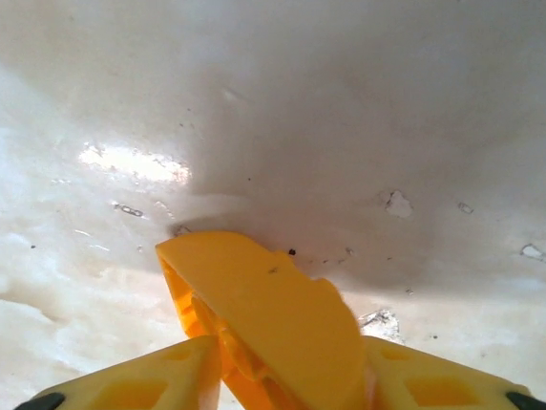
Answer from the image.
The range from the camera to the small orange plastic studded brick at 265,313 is 77 millimetres.
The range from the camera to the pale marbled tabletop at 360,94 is 80 millimetres.
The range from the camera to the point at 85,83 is 84 millimetres.
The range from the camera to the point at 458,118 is 80 millimetres.
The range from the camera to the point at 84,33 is 79 millimetres.
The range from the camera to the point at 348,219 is 95 millimetres.
